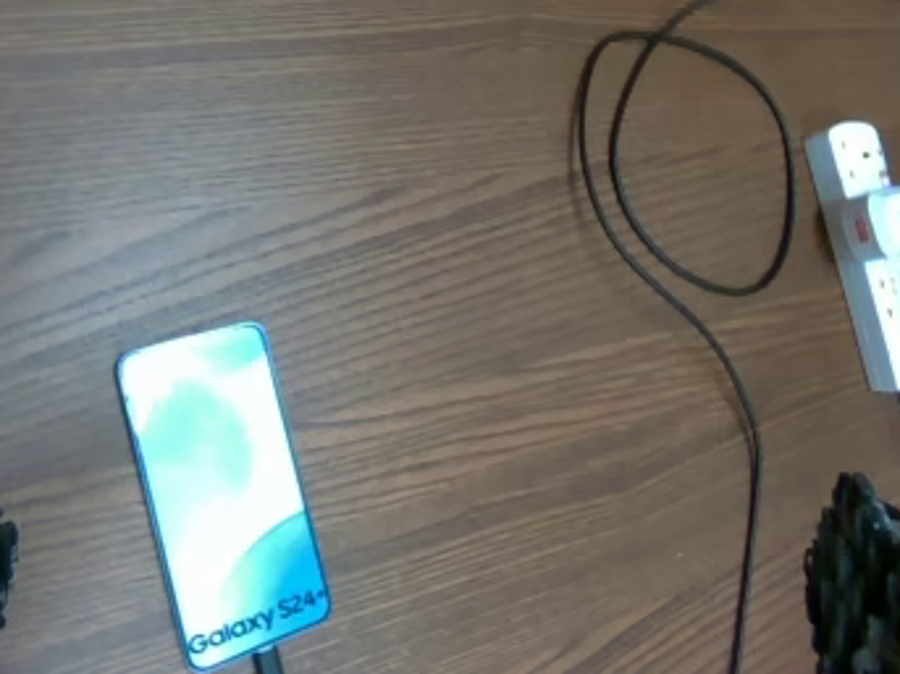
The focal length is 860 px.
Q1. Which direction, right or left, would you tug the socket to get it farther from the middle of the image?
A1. Right

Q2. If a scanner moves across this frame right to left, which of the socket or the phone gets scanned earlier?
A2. The socket

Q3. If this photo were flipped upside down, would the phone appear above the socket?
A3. Yes

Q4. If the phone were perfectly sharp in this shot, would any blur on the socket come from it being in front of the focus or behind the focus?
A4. Behind the focus

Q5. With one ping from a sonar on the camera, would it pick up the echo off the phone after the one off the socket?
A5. No

